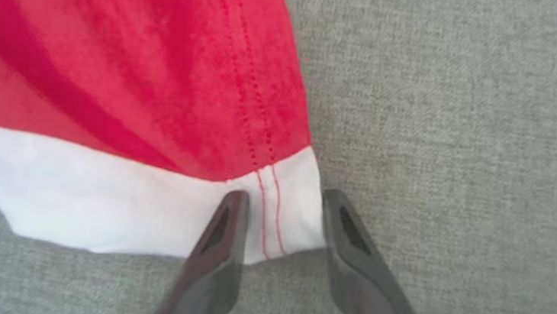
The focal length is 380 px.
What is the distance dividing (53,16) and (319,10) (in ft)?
0.244

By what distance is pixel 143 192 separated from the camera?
9.7 centimetres

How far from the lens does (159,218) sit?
0.095m

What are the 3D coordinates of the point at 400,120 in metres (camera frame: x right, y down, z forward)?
(0.033, -0.010, 0.100)

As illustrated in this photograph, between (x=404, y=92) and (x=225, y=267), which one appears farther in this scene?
(x=404, y=92)

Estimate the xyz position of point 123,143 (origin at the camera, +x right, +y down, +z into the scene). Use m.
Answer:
(-0.041, -0.004, 0.100)

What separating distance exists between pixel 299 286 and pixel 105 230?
2.01 inches

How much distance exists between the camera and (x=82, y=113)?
0.334 ft

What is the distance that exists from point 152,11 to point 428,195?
89 mm

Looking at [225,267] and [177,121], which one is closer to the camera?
[225,267]

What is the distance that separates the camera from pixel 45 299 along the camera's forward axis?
101 mm

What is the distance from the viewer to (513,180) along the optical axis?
95 millimetres

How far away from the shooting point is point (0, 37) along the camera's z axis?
0.106m

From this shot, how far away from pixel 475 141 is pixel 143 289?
9.6 cm

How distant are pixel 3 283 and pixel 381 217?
10.3 cm

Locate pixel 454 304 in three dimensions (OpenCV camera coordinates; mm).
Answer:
(44, 37, 91)

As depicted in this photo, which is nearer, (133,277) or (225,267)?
(225,267)

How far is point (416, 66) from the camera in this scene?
102 millimetres

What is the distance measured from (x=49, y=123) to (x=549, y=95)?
0.136 meters

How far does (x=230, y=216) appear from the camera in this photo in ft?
0.275

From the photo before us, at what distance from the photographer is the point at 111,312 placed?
99 mm
